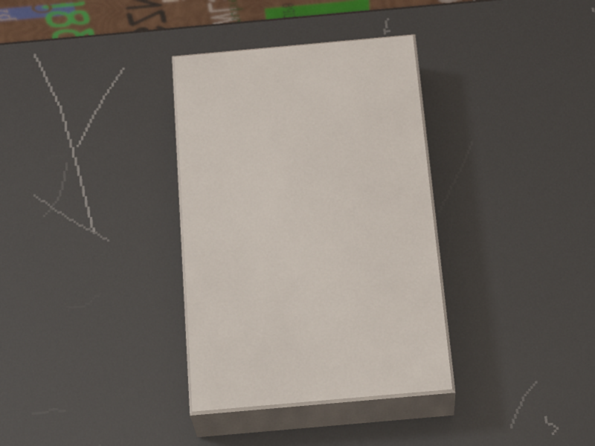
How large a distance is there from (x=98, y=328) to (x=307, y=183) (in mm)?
75

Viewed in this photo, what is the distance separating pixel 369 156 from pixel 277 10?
0.524m

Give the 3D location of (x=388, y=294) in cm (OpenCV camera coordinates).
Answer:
(2.6, 2.0, 52.6)

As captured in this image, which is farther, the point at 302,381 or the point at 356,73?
the point at 356,73

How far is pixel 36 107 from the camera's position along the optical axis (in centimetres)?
58.1

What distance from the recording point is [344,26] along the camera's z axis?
1.925 ft

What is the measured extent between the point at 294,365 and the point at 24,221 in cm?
10.2

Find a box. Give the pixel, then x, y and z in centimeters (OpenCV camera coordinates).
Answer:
(309,238), at (0.3, 0.4, 53.4)

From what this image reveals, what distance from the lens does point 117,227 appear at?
1.846ft

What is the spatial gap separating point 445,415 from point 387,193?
0.066 metres

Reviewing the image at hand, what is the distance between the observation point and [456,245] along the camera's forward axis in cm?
55.4

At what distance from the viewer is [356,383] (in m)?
0.516

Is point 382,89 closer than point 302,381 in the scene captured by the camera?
No

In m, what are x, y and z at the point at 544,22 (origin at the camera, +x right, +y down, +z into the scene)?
(0.077, -0.063, 0.583)

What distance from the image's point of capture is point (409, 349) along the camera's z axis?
1.702 feet

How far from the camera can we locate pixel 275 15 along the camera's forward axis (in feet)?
3.486

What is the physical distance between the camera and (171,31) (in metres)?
0.590

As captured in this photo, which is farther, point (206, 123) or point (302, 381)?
point (206, 123)
